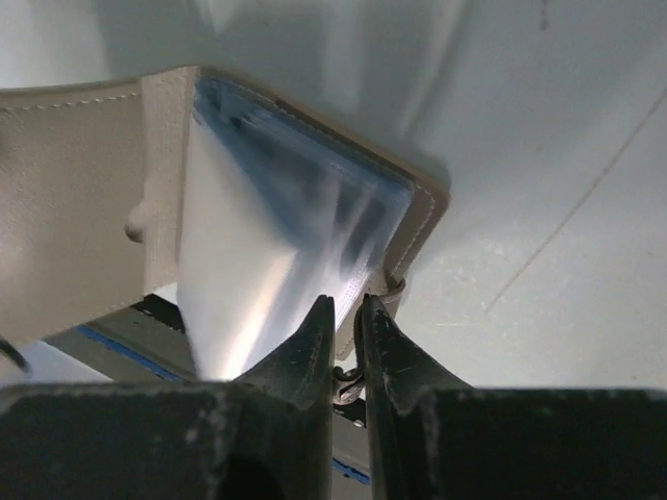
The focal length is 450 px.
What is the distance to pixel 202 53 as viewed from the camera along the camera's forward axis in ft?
0.43

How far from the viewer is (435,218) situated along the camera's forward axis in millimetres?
134

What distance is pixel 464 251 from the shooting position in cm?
13.8

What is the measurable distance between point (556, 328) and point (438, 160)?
0.07 m

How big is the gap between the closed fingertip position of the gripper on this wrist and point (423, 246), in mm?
31

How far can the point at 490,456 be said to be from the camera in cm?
3.1

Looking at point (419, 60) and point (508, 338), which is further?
point (508, 338)

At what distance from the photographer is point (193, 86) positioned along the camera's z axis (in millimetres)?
139

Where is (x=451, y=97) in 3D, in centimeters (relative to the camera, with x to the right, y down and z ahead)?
(2.9, -3.8, 11.0)

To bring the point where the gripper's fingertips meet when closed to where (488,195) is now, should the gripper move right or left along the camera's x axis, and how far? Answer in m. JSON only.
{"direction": "right", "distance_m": 0.037}

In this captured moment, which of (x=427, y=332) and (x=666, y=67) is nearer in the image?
(x=666, y=67)

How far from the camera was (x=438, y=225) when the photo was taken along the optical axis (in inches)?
5.34

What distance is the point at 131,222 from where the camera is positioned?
164mm

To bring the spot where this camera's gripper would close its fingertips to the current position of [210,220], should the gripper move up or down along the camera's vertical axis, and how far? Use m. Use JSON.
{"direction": "up", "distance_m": 0.028}

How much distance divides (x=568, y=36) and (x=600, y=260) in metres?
0.06

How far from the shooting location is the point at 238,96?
0.13m

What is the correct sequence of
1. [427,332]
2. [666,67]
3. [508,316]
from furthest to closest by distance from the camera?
[427,332]
[508,316]
[666,67]

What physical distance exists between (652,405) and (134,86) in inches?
6.00

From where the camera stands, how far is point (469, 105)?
0.11 m

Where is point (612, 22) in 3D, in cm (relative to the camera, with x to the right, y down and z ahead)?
(5.6, -4.6, 8.7)

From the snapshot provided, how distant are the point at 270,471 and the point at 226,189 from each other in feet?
0.37

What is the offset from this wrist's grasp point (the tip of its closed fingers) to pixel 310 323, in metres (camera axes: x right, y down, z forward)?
(-0.012, 0.001, -0.034)

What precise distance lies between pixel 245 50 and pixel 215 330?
0.11 m

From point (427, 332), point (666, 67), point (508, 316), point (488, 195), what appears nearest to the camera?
point (666, 67)

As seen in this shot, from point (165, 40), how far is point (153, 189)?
2.03 inches

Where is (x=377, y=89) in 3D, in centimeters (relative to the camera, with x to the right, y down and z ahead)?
(1.2, -4.2, 11.7)

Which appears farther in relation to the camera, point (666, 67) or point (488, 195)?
point (488, 195)
